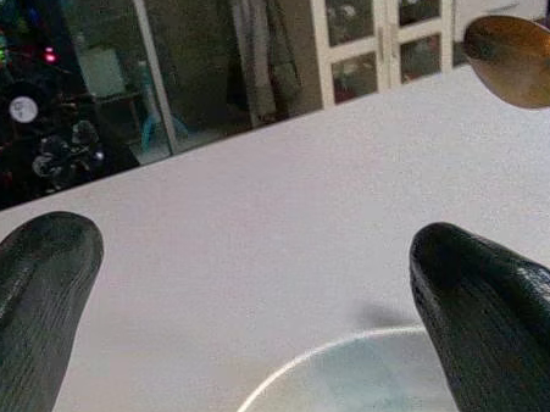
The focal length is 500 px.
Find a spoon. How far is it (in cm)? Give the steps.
Position in the image: (520, 60)
Edge pixels: (529, 107), (531, 22)
Size in the image = √((531 - 529)² + (107 - 22)²) = 85 px
True size ≈ 4.3 cm
Depth = focal length · true size / size in the image = 500 · 4.3 / 85 = 25.3 cm
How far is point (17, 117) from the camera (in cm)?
87.4
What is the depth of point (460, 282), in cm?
8.4
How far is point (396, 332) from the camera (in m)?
0.206
